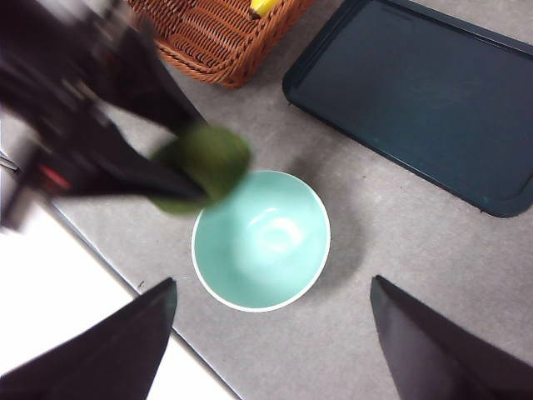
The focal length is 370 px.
1. After flipping this image so top swaps with bottom, is the dark tray at pixel (426,87) on the left or right?
right
2. Trimming one side off the image so that the dark tray at pixel (426,87) is cut out, which side goes, the left or right?
right
